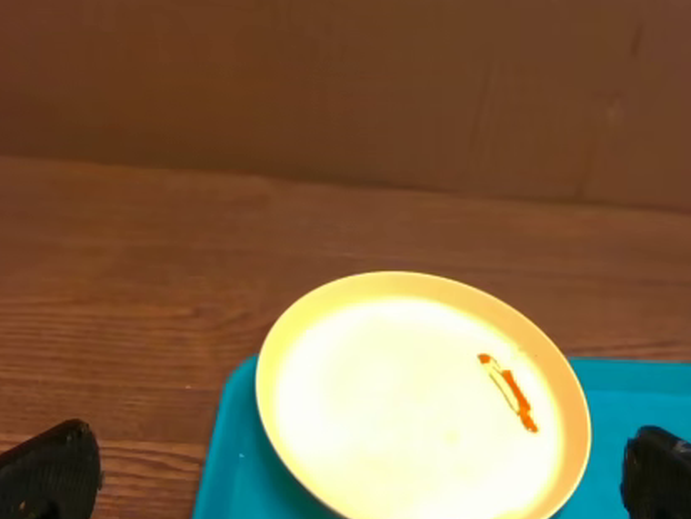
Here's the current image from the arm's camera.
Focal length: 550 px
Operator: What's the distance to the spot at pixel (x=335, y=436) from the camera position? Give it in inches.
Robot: ~11.6 in.
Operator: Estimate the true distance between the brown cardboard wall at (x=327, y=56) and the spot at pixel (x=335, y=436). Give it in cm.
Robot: ~38.5 cm.
